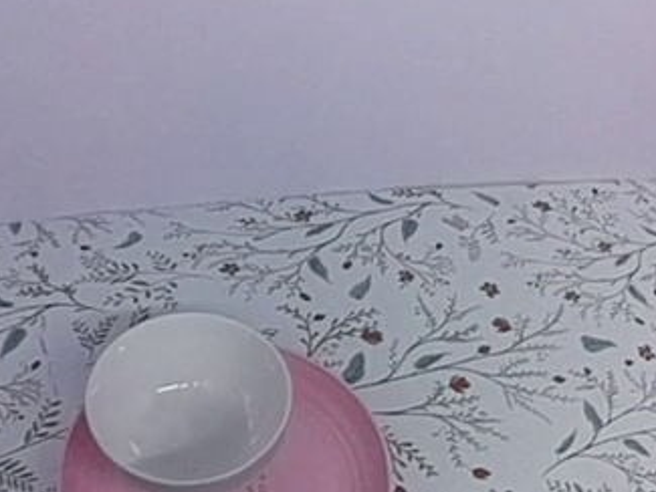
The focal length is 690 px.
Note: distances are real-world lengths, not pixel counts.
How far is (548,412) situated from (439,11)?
1.065ft

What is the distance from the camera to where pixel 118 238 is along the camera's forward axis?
22.06 inches

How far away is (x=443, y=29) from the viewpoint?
54.3cm

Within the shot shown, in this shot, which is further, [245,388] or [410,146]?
[410,146]

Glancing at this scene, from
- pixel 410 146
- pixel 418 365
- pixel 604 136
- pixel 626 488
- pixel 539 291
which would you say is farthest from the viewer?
pixel 604 136

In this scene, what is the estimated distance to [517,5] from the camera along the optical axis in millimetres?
540

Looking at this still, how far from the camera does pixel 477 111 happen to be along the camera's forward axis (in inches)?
23.93

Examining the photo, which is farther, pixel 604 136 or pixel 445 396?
pixel 604 136

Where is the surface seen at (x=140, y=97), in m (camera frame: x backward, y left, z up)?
(-0.521, 0.148, 0.117)

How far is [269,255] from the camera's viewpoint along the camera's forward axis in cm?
56.2

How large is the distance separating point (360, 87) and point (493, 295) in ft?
0.672

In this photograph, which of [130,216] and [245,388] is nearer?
[245,388]

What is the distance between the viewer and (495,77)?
586 millimetres

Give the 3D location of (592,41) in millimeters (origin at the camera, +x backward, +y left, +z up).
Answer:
(-579, -237, 191)

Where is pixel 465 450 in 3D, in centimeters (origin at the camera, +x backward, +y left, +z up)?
(-43.6, -9.0, -13.6)

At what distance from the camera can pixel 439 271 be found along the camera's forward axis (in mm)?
568

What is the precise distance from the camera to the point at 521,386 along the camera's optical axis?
1.583 ft

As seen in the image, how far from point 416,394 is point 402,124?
248 millimetres

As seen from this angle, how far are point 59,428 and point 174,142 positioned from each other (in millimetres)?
250

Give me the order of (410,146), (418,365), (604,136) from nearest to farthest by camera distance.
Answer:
(418,365), (410,146), (604,136)

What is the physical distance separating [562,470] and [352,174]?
1.056 ft

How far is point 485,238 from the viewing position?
606 millimetres

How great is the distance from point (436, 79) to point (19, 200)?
37.1 centimetres
